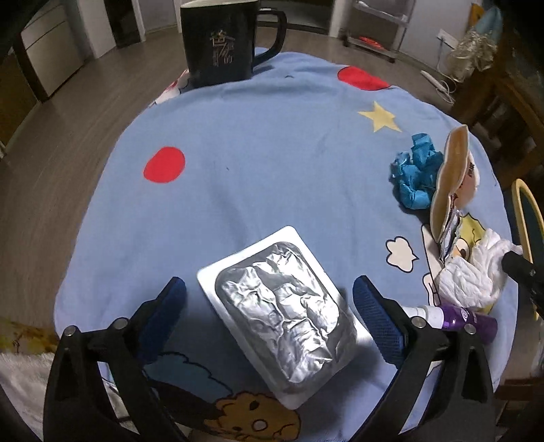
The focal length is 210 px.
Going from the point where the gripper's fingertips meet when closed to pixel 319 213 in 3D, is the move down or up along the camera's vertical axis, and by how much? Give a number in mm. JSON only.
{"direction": "up", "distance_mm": 41}

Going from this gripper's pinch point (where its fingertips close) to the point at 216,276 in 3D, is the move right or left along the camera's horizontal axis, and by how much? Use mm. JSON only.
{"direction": "left", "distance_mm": 30}

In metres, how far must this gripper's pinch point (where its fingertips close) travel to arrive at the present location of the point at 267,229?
0.032

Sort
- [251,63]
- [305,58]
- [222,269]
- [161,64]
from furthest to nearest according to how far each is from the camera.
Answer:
1. [161,64]
2. [305,58]
3. [251,63]
4. [222,269]

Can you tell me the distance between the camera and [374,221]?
0.487 ft

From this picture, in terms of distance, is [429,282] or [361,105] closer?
[429,282]

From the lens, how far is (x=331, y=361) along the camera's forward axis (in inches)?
3.80

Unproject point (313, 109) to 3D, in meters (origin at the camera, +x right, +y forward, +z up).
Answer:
(0.046, 0.193, 0.118)

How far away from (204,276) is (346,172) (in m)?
0.136

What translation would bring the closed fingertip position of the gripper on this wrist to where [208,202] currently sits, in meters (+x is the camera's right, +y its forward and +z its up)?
(-0.043, 0.013, 0.049)

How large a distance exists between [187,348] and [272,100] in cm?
23.1

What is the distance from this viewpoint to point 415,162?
0.488 feet

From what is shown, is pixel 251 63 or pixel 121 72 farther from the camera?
pixel 121 72

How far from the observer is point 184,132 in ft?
0.558

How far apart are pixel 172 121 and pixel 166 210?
0.102m

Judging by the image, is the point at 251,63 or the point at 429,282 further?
the point at 251,63

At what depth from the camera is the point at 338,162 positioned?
0.168m

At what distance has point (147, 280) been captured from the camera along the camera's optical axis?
0.384 feet

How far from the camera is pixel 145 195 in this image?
0.142 meters

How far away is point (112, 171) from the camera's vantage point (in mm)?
150

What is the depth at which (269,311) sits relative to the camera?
0.343ft

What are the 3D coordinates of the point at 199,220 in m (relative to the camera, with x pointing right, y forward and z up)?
(-0.048, 0.138, 0.002)

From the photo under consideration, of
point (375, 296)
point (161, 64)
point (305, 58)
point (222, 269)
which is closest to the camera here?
point (375, 296)

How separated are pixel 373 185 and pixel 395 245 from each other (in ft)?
0.178

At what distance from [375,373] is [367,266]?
7.8cm

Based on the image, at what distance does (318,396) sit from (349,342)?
41mm

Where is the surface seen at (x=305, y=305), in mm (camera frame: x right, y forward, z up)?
(20, 108, -46)
